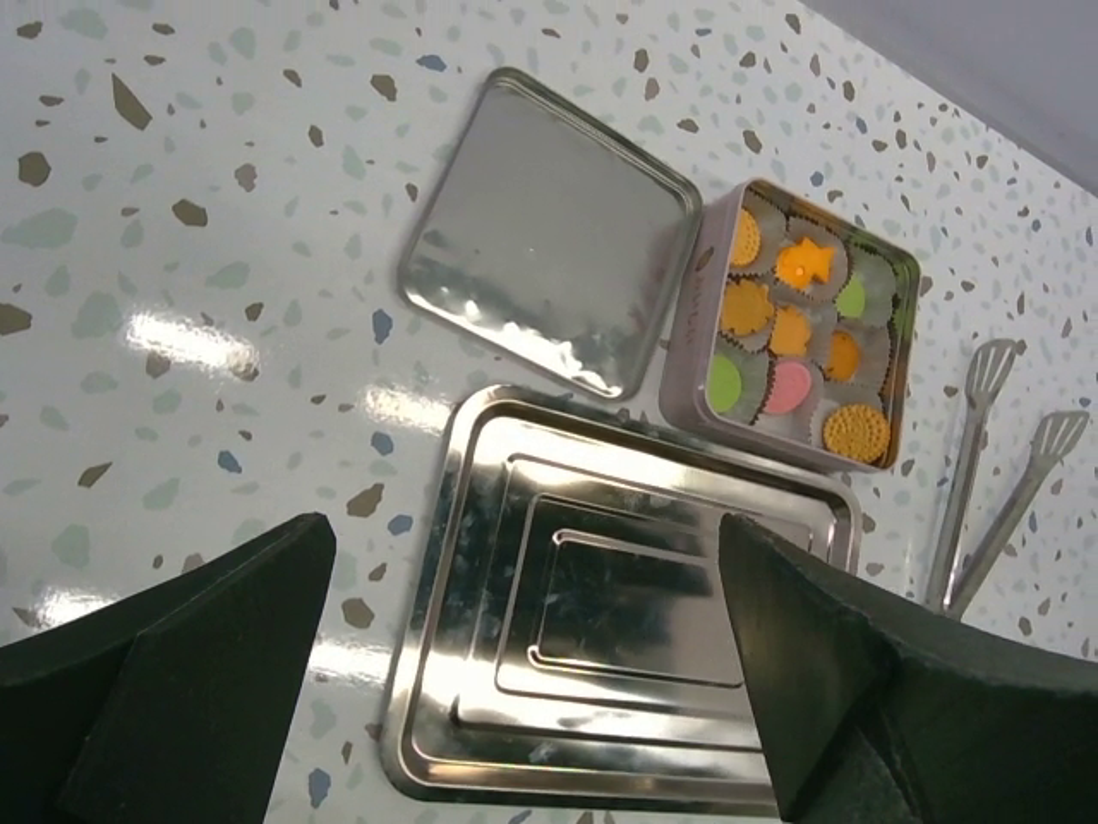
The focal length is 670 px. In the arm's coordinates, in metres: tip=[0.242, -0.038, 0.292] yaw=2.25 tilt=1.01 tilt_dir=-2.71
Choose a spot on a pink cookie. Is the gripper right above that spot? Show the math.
Pink cookie: pixel (791, 376)
Where the gripper would land: (368, 508)
Error right in the picture ≈ 0.299 m
Error up in the picture ≈ 0.099 m
Picture right, in the arm's axes = (cos(yaw), sin(yaw)) = (cos(2.25), sin(2.25)) = (-0.628, 0.778)
Picture up, in the arm's axes = (-sin(yaw), cos(yaw)) = (-0.778, -0.628)
Move = error right * picture right + error up * picture up = 0.299 * (-0.628, 0.778) + 0.099 * (-0.778, -0.628) = (-0.265, 0.170) m
Target = tip + move = (0.242, -0.038) + (-0.265, 0.170) = (-0.023, 0.132) m
Length of the move = sqrt((-0.265)^2 + 0.170^2) = 0.315 m
Lined up (within 0.02 m)? 0.315 >= 0.02, so no
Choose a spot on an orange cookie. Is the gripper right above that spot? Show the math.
Orange cookie: pixel (855, 430)
Where the gripper would land: (368, 508)
Error right in the picture ≈ 0.366 m
Error up in the picture ≈ 0.063 m
Picture right, in the arm's axes = (cos(yaw), sin(yaw)) = (cos(2.25), sin(2.25)) = (-0.628, 0.778)
Picture up, in the arm's axes = (-sin(yaw), cos(yaw)) = (-0.778, -0.628)
Move = error right * picture right + error up * picture up = 0.366 * (-0.628, 0.778) + 0.063 * (-0.778, -0.628) = (-0.279, 0.245) m
Target = tip + move = (0.242, -0.038) + (-0.279, 0.245) = (-0.037, 0.207) m
Length of the move = sqrt((-0.279)^2 + 0.245^2) = 0.371 m
Lined up (within 0.02 m)? 0.371 >= 0.02, so no
